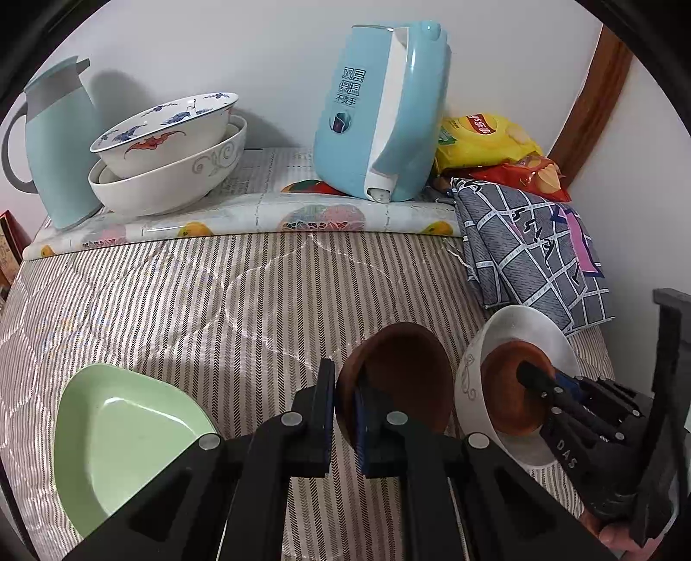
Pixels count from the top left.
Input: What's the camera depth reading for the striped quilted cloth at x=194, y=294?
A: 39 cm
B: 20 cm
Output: B: 20 cm
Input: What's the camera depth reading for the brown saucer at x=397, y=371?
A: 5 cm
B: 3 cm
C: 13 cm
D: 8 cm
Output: C: 13 cm
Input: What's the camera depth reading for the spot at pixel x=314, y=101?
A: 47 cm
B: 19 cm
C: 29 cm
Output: C: 29 cm
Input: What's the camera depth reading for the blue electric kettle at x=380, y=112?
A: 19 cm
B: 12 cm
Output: A: 19 cm
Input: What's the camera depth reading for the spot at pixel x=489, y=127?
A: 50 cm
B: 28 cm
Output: B: 28 cm
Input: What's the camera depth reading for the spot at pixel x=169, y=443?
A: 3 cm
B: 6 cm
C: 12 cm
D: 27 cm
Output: C: 12 cm
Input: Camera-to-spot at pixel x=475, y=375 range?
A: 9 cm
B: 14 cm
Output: B: 14 cm
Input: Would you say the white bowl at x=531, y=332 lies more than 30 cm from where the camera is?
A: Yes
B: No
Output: B: No
